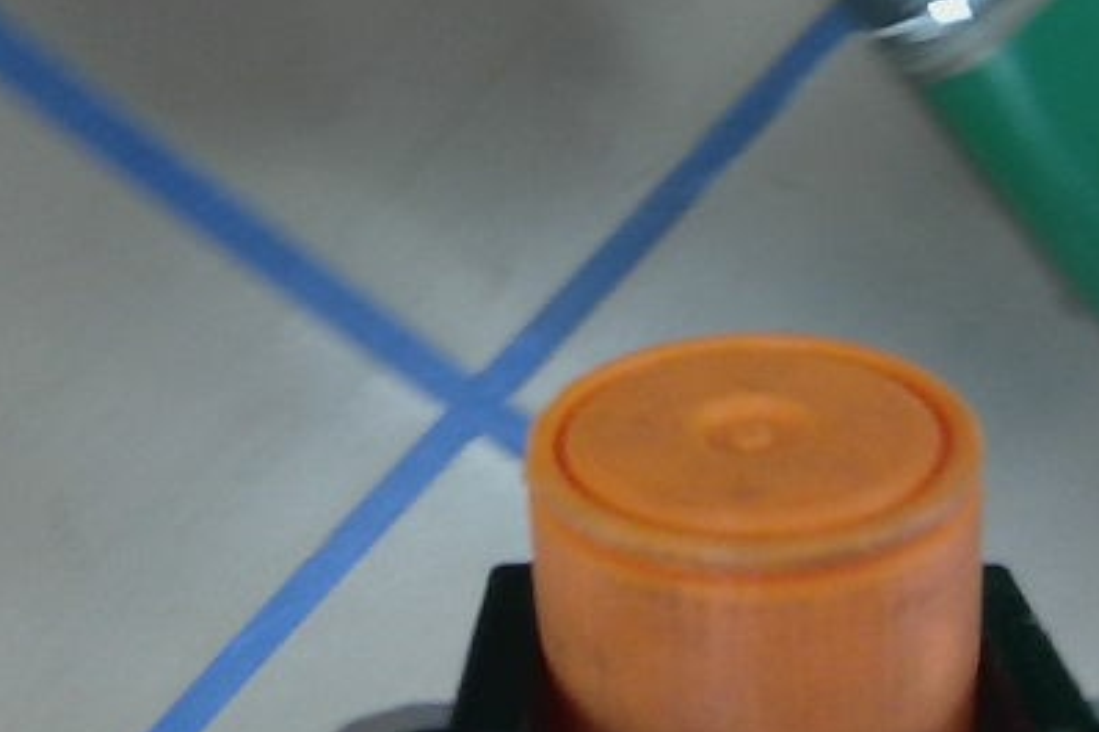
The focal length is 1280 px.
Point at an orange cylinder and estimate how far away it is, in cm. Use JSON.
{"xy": [757, 504], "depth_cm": 12.0}
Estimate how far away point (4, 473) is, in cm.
25.7
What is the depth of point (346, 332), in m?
0.272
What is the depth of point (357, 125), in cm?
25.9
